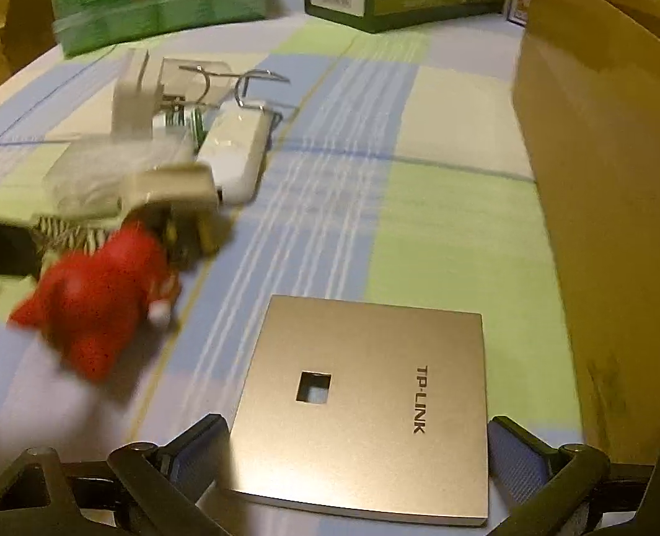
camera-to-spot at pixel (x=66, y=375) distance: 17.4 cm
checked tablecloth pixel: (x=439, y=229)
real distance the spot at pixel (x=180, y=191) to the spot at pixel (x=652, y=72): 19.3 cm
